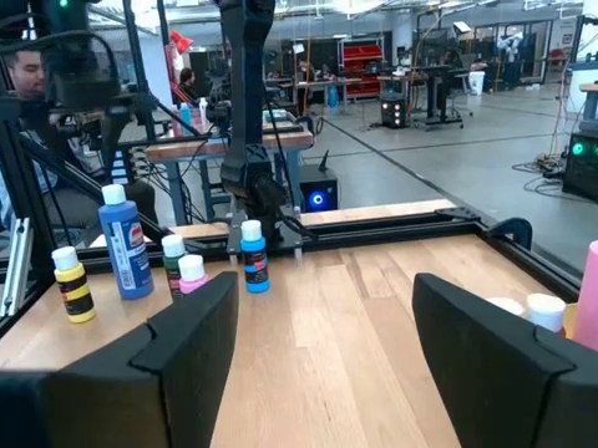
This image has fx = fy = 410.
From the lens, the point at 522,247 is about 24 inches away.
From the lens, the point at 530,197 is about 129 inches away.
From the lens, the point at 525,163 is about 164 inches away.
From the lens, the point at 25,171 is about 24 inches away.
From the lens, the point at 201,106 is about 89 inches away.
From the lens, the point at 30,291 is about 24 inches away.
